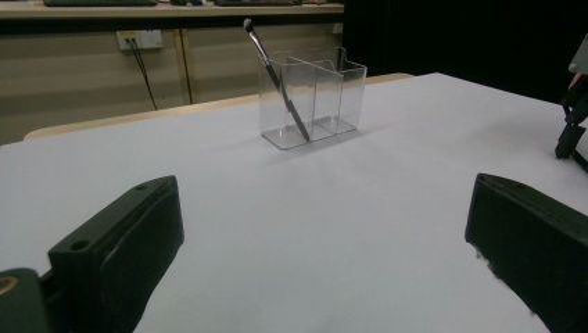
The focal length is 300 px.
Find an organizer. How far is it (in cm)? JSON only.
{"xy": [321, 79], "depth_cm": 34.0}
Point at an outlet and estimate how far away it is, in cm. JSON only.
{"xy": [147, 38], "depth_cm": 126.3}
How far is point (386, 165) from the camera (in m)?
0.34
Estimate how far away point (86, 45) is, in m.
1.17
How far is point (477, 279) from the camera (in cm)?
20.7
